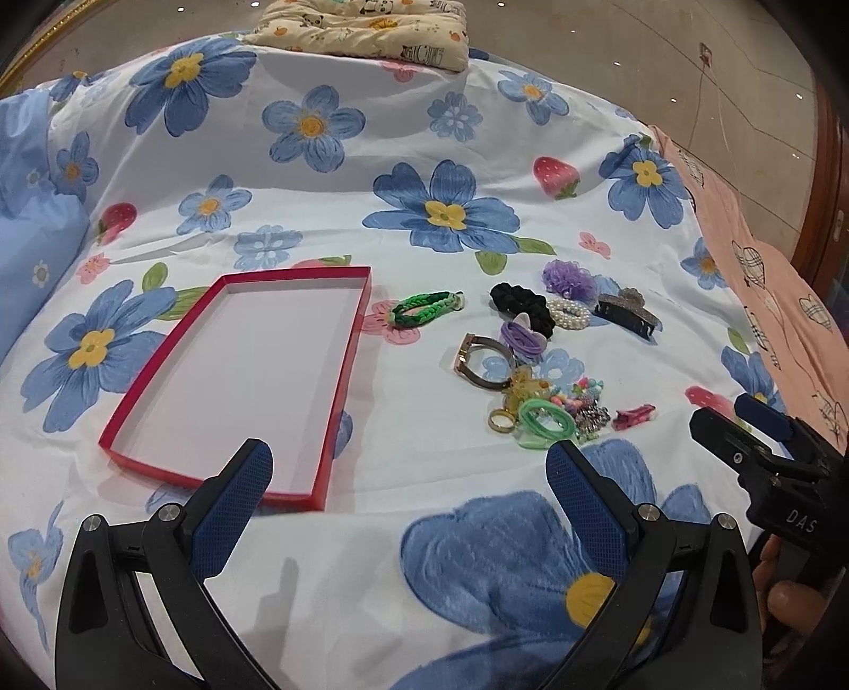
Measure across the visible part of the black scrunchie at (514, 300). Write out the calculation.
Actual size ~ 8.1 cm
Opposite edges: (493, 287), (555, 323)
Size in the image = sqrt((555 - 493)**2 + (323 - 287)**2) = 72 px
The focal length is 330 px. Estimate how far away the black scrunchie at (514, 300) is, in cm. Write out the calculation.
Distance from the camera = focal length * actual size / size in the image = 330 * 8.1 / 72 = 37.1 cm
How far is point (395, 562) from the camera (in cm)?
14.6
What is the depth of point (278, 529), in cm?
15.1
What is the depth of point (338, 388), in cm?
23.9
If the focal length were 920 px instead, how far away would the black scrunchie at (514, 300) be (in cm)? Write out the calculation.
Distance from the camera = focal length * actual size / size in the image = 920 * 8.1 / 72 = 103.5 cm
